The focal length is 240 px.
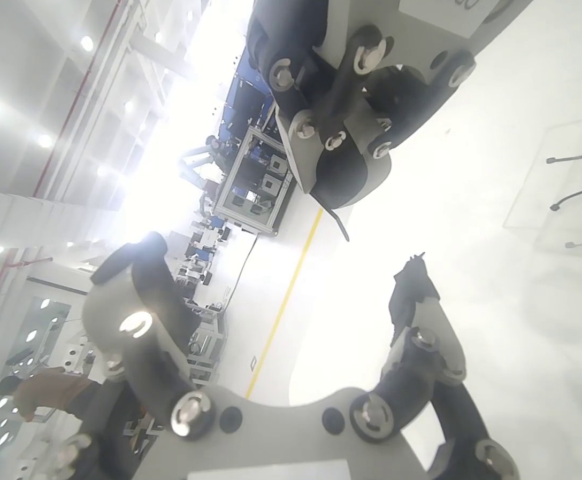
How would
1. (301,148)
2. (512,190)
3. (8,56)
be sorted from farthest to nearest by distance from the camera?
(8,56)
(512,190)
(301,148)

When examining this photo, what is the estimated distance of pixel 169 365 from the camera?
0.070 meters

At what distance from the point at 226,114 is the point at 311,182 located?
3805 millimetres

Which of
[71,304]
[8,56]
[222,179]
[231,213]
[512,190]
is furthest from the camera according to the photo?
[71,304]

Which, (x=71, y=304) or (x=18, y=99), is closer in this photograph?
(x=18, y=99)

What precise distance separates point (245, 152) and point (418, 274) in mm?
3575

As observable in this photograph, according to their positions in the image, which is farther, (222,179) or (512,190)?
(222,179)

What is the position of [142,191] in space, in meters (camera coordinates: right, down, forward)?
(-4.040, -1.298, 6.405)

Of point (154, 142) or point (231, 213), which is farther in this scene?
point (154, 142)

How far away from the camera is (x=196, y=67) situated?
5659 mm

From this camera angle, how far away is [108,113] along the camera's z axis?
5.996 meters

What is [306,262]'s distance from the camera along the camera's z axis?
7.475 ft

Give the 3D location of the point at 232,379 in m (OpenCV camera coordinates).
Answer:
(-0.698, 1.671, 2.747)

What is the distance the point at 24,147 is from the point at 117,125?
7.058 ft

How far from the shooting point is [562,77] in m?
0.264

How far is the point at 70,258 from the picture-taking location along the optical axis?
5.464 m

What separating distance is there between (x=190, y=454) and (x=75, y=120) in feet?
24.817

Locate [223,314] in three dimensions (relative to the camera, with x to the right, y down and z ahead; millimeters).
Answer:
(-1304, 1443, 4490)

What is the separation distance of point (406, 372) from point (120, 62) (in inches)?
303.40

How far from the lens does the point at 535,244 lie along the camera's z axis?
0.222 m

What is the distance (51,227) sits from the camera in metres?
4.936

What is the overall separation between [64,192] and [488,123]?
305.43 inches

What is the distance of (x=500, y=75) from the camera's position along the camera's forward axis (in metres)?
0.336
